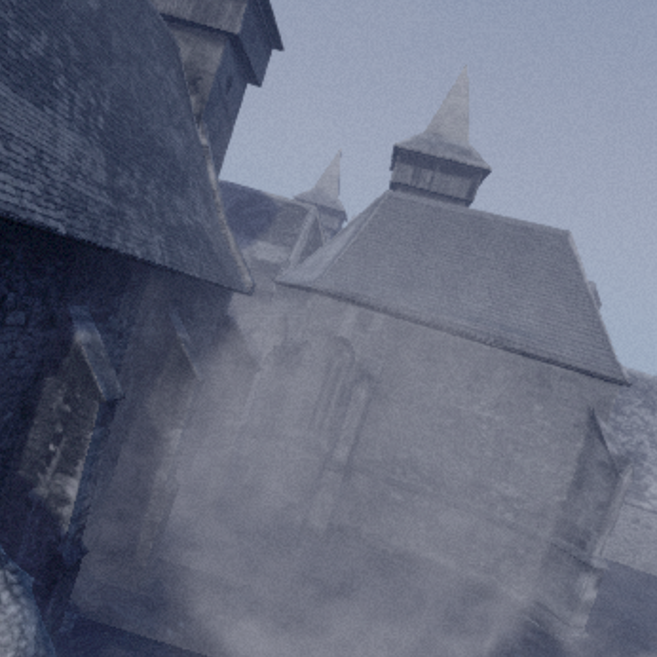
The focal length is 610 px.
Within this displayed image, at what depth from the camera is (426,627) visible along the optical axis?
52.5 ft

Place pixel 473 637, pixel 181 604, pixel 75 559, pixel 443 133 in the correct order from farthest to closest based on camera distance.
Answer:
pixel 443 133 > pixel 473 637 > pixel 181 604 > pixel 75 559

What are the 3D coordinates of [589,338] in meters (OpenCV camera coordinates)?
(8.01, 0.33, 19.70)

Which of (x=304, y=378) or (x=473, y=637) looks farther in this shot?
(x=304, y=378)

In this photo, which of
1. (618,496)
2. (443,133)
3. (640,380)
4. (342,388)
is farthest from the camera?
(640,380)

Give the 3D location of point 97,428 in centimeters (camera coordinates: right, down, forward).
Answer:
(-347, 149, 879)

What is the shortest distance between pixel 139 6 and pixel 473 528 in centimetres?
1744

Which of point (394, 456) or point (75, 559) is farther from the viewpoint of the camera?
point (394, 456)

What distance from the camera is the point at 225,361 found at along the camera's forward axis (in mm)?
17585

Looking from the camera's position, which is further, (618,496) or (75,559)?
(618,496)

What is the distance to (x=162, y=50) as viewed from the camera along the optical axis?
1552 centimetres

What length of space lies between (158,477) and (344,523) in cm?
917

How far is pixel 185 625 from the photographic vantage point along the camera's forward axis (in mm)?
12229

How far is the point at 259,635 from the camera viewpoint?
12.9 m

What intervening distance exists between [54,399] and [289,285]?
1423cm

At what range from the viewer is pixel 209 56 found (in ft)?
57.4

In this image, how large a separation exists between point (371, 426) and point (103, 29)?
1410 cm

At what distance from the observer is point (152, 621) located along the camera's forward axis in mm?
11963

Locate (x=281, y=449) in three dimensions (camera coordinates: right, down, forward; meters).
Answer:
(-1.70, 4.21, 21.11)

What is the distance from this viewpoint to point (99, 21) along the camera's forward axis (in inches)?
444

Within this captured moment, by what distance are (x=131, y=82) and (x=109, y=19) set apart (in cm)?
121

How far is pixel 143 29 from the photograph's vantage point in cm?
1418

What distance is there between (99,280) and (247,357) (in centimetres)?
859
